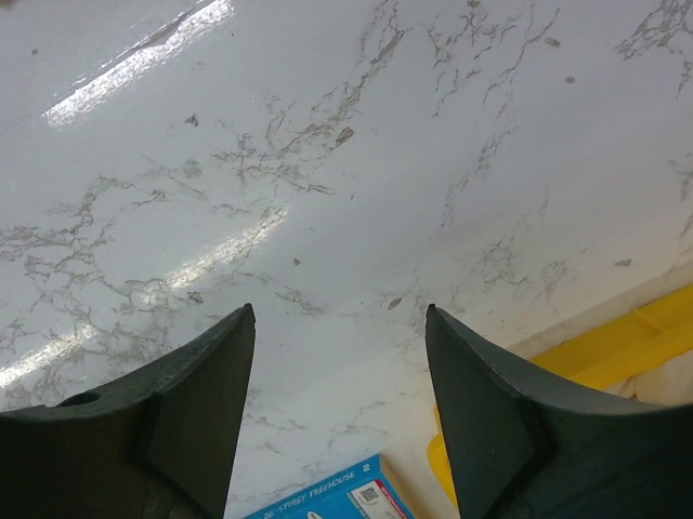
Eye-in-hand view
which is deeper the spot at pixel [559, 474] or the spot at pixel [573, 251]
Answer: The spot at pixel [573, 251]
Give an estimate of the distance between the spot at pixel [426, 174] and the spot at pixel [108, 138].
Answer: 8.5 inches
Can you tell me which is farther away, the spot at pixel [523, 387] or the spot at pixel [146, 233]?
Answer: The spot at pixel [146, 233]
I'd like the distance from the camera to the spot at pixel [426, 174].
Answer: 11.6 inches
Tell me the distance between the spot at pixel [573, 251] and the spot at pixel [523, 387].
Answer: 10.7 inches
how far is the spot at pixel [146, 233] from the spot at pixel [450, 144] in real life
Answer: 8.8 inches
